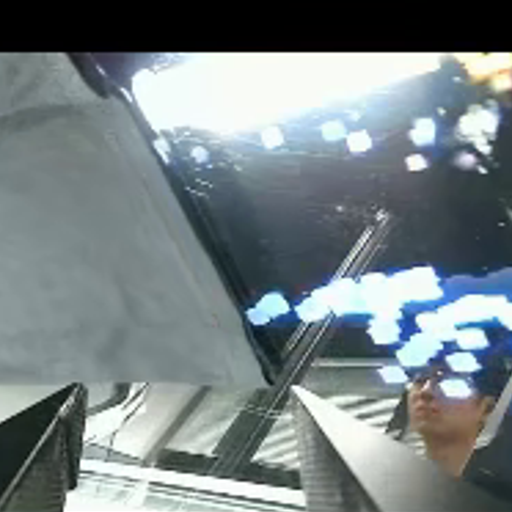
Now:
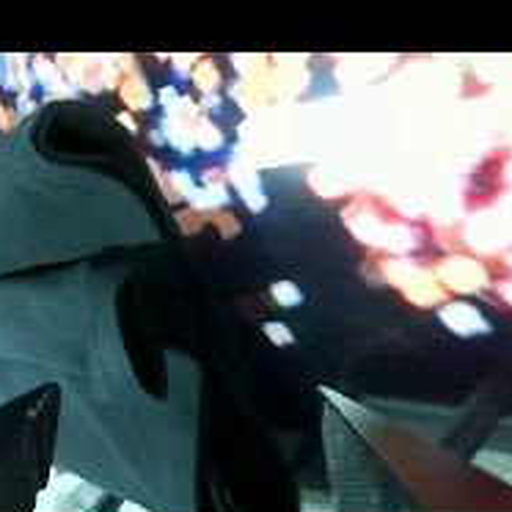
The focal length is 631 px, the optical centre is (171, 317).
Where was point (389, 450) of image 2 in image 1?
on the gripper
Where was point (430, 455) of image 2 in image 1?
on the gripper
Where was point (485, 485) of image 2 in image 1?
on the gripper
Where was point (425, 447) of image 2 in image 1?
on the gripper
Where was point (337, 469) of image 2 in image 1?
on the gripper
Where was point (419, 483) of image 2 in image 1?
on the gripper
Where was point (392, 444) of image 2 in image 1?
on the gripper
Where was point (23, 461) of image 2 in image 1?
on the gripper
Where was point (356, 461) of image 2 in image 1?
on the gripper
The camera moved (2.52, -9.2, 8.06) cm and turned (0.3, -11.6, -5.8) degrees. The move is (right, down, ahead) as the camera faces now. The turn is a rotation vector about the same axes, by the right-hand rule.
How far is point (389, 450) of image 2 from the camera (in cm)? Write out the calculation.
Same point in image 1: it moves with the camera, so can't triangulate
Depth ≈ 12.5 cm
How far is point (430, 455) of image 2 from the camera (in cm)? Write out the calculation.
Same point in image 1: it moves with the camera, so can't triangulate
Depth ≈ 12.1 cm
